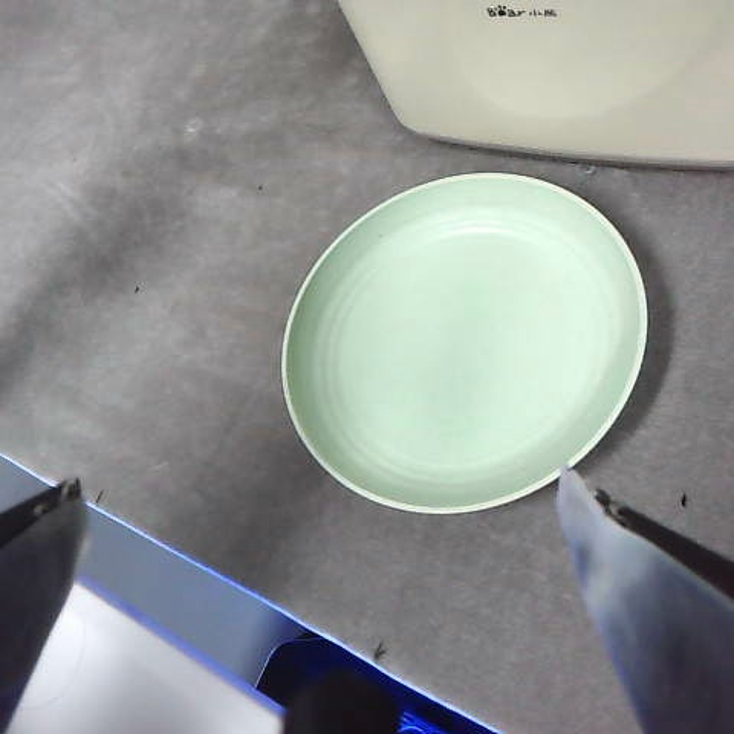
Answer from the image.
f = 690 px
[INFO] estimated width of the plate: 19.5cm
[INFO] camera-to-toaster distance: 32.3cm
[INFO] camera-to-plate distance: 38.3cm
